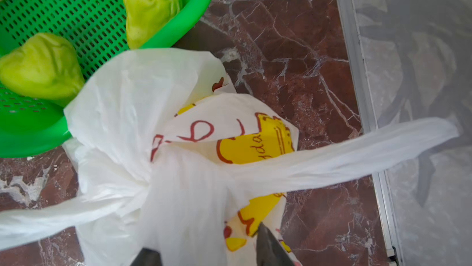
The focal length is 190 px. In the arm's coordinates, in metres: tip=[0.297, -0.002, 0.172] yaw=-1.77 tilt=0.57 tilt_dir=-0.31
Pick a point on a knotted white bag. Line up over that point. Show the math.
Knotted white bag: at (125, 93)
Where the gripper would land: (202, 177)
Gap right in the picture ~ -0.046 m
Gap up in the picture ~ 0.065 m
Picture right, in the arm's axes = (cos(yaw), sin(yaw)) = (cos(-1.77), sin(-1.77)) = (-0.198, -0.980)
Picture up, in the arm's axes = (-sin(yaw), cos(yaw)) = (0.980, -0.198)
Move = gap right * picture right + gap up * picture up = -0.046 * (-0.198, -0.980) + 0.065 * (0.980, -0.198) = (0.073, 0.032) m
New position = tip + move = (0.297, -0.002) + (0.073, 0.032) = (0.370, 0.030) m
Length of the move = sqrt(0.073**2 + 0.032**2) = 0.080 m
Lined up to begin with (within 0.02 m)? 0.080 >= 0.02, so no
